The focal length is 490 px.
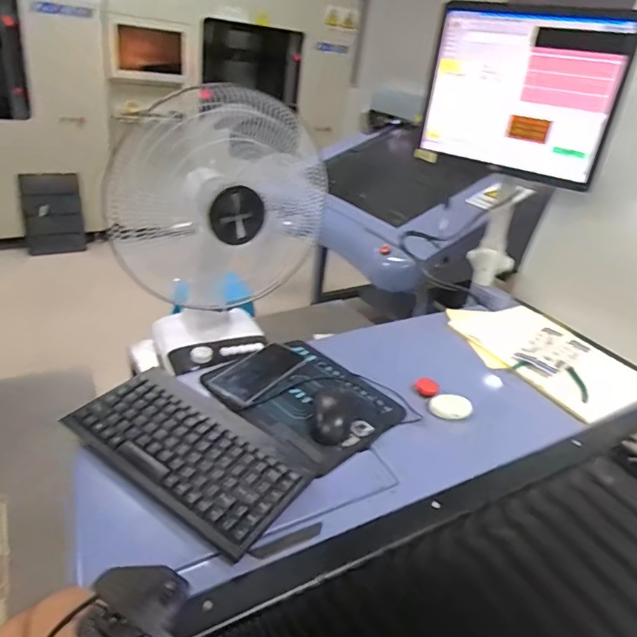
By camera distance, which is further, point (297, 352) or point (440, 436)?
point (297, 352)

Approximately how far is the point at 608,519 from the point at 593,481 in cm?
5.7

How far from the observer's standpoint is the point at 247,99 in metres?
1.002

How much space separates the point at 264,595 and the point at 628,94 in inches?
37.29

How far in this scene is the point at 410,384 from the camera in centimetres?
86.3

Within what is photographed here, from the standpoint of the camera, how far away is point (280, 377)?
774 mm

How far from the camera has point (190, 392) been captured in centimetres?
68.7

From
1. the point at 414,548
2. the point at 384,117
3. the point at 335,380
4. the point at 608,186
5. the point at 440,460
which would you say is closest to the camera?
the point at 414,548

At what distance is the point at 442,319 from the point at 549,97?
47.4cm

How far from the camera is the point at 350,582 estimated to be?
20.21 inches

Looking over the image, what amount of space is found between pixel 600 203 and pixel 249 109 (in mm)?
707

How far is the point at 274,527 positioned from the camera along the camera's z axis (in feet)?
1.752

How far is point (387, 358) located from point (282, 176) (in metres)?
0.492

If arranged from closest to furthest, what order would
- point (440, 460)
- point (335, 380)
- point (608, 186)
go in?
point (440, 460) < point (335, 380) < point (608, 186)

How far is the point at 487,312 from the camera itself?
3.542 ft

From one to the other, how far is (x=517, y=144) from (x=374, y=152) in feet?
4.366

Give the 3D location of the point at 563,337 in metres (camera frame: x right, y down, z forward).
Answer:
(0.497, 0.037, 0.996)

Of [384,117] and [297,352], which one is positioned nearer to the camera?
[297,352]

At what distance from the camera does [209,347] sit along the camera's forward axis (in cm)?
120.9

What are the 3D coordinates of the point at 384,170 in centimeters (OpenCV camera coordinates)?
(30.5, -69.0, 225.5)

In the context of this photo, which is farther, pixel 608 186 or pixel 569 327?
pixel 569 327

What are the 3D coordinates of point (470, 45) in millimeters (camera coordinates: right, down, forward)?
(305, -551, 959)

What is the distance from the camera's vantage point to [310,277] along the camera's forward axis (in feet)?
8.968
